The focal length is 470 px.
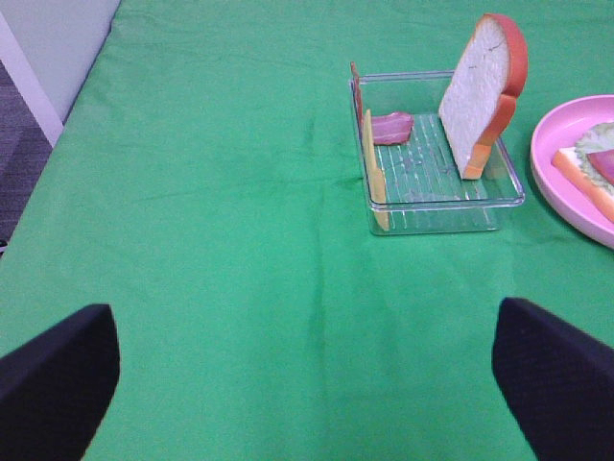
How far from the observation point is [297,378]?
35.7cm

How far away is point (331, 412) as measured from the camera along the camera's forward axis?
1.120 ft

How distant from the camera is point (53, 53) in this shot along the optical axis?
54.5 centimetres

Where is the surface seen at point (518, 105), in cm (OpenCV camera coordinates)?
(24.8, -12.1, 55.5)

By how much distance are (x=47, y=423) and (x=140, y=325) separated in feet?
1.034

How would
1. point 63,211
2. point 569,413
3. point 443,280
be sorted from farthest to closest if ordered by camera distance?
point 63,211 → point 443,280 → point 569,413

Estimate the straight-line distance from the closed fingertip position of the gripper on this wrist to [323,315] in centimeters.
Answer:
27.5

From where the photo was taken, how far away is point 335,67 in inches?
24.12

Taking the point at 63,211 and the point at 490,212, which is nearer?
the point at 490,212

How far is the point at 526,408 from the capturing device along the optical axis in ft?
0.353

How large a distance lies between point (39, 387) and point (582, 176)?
48.5 cm

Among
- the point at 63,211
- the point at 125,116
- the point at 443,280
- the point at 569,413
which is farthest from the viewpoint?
the point at 125,116

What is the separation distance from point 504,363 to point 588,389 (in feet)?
0.103

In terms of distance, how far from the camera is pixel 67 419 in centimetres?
9.7

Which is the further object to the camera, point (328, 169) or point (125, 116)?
point (125, 116)

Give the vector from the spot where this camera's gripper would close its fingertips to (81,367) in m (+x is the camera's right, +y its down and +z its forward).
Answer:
(-0.048, 0.002, -0.019)

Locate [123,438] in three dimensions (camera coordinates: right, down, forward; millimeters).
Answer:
(-127, 160, 335)

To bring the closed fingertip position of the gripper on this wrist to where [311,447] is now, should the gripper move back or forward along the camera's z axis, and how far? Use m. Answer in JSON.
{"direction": "forward", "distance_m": 0.207}

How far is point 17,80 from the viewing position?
0.516 meters

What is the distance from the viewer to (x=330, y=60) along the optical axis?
24.50 inches

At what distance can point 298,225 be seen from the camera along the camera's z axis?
45.0 centimetres

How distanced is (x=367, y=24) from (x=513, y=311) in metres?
0.636

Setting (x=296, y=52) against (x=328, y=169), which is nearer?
(x=328, y=169)

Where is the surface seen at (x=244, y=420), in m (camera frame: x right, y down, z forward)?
(-0.044, 0.150, 0.340)

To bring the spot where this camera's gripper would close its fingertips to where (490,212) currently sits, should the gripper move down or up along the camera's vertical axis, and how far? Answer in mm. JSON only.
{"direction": "up", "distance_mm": 29}

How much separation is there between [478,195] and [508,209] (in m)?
0.060

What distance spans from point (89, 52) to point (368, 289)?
48.5 centimetres
